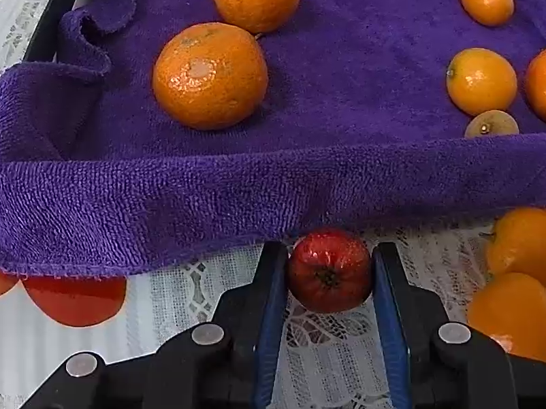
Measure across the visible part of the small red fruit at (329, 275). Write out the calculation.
Real size: about 2.3 cm
Edges: (327, 230), (332, 313)
Size in pixels = sqrt((332 - 327)^2 + (313 - 230)^2) = 83 px
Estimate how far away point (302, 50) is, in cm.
20.2
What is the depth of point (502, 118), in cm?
16.6
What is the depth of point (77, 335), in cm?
10.0
